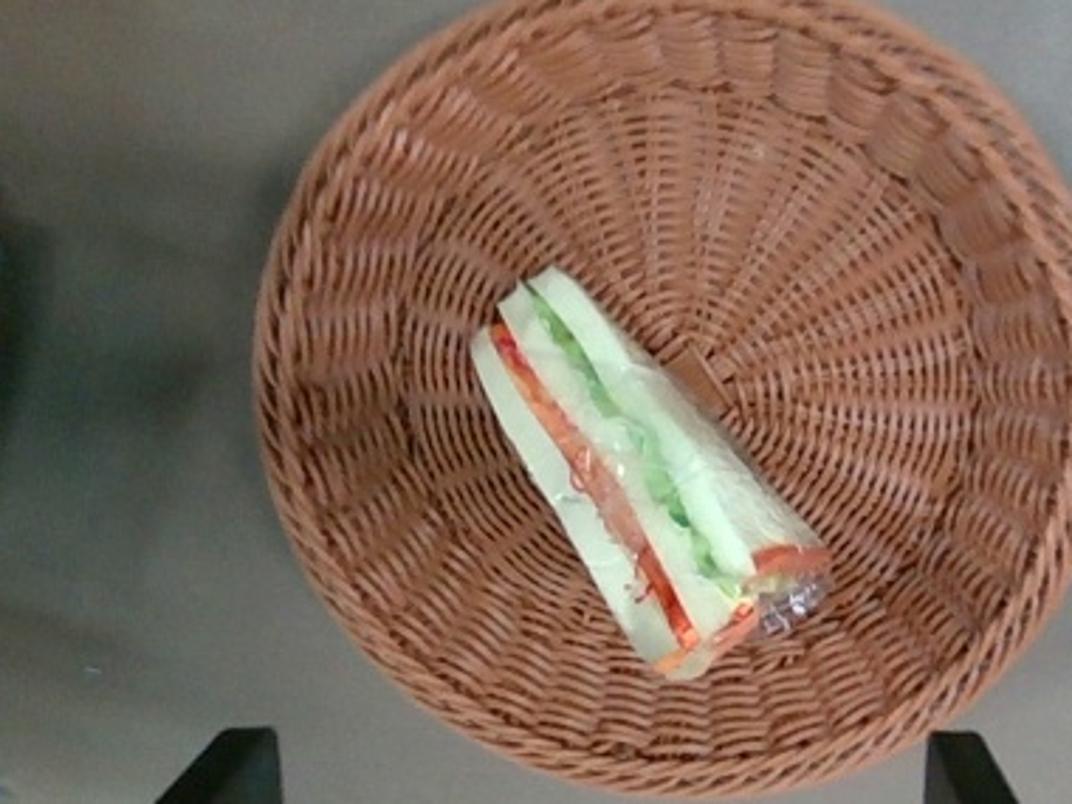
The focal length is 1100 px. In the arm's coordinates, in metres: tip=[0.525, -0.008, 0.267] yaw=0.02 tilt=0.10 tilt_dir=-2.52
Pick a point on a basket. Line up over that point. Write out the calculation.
Basket: at (971, 272)
Going straight down, the gripper lands at: (701, 426)
Offset right in the picture ~ 0.092 m
Offset up in the picture ~ 0.042 m
Picture right, in the arm's axes = (cos(yaw), sin(yaw)) = (cos(0.02), sin(0.02)) = (1.000, 0.020)
Picture up, in the arm's axes = (-sin(yaw), cos(yaw)) = (-0.020, 1.000)
Move = offset right * picture right + offset up * picture up = 0.092 * (1.000, 0.020) + 0.042 * (-0.020, 1.000) = (0.091, 0.044) m
New position = tip + move = (0.525, -0.008) + (0.091, 0.044) = (0.616, 0.036) m
Distance to move = sqrt(0.091**2 + 0.044**2) = 0.101 m
Lined up before the move (within 0.02 m)? 0.101 >= 0.02, so no
